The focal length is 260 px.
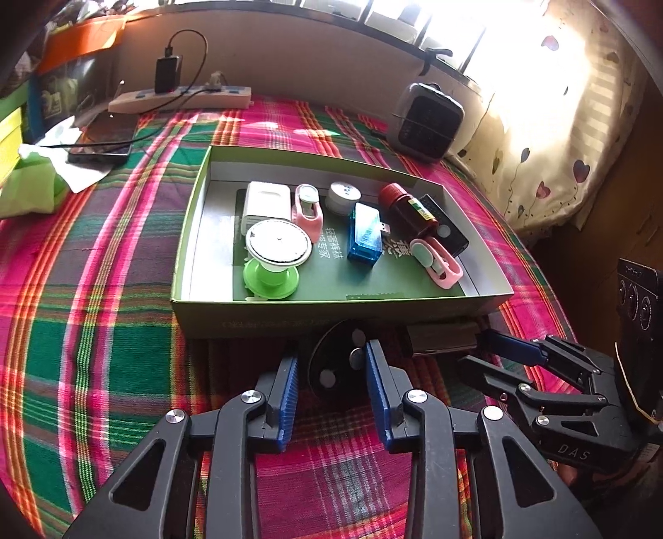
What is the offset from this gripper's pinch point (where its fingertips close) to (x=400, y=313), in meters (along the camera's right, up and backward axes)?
(0.039, 0.017, -0.008)

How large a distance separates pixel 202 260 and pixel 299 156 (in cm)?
12.0

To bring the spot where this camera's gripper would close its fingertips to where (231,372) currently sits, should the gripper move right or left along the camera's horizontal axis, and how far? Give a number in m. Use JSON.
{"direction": "left", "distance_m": 0.049}

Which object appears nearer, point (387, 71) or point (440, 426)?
point (440, 426)

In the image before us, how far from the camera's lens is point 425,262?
202 mm

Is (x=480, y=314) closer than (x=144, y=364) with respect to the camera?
No

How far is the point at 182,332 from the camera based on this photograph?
11.6 centimetres

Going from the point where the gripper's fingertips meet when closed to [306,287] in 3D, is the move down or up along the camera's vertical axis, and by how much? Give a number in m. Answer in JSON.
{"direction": "up", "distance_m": 0.031}

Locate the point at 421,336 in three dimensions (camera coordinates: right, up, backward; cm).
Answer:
(5.8, -3.5, -15.5)

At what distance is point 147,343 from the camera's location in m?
0.106

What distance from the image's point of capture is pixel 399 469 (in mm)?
107

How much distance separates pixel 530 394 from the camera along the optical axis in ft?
0.313

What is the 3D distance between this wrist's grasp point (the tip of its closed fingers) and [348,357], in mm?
19

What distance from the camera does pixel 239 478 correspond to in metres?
0.044

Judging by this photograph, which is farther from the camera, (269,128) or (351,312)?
(269,128)

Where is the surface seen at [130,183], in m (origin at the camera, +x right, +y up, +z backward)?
(-0.178, 0.087, -0.163)

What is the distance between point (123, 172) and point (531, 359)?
392mm

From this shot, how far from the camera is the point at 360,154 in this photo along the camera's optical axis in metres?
0.325

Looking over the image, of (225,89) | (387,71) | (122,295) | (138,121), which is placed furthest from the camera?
(387,71)

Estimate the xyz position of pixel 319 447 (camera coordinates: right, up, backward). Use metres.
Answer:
(-0.005, -0.080, -0.105)

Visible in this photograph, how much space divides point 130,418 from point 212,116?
1.195 ft

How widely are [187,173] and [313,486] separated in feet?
0.814

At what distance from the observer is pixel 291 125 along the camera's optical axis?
1.062 feet

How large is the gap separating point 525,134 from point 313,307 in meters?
0.683

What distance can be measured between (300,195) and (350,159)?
16.6 centimetres

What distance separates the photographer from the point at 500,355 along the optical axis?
169 millimetres

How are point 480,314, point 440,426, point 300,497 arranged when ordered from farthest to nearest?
point 480,314 → point 300,497 → point 440,426
